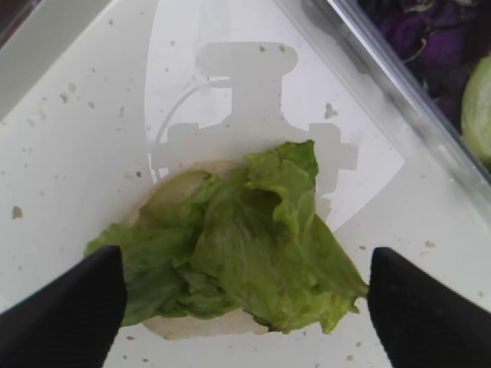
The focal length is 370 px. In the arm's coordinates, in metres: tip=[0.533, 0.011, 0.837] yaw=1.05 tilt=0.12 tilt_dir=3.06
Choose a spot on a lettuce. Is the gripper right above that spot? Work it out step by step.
Lettuce: at (245, 238)
Where the gripper would land: (249, 249)
Gap right in the image ≈ -0.001 m
Gap up in the image ≈ 0.003 m
Image right, in the arm's axes = (cos(yaw), sin(yaw)) = (cos(1.05), sin(1.05)) = (0.498, 0.867)
Image up, in the arm's axes = (-sin(yaw), cos(yaw)) = (-0.867, 0.498)
Move = gap right × image right + gap up × image up = -0.001 × (0.498, 0.867) + 0.003 × (-0.867, 0.498) = (-0.003, 0.001) m
Target = tip + move = (0.533, 0.011) + (-0.003, 0.001) = (0.530, 0.012) m
Distance to move = √((-0.003)² + 0.001²) = 0.003 m
Lined up (within 0.02 m)? 0.003 < 0.02, so yes
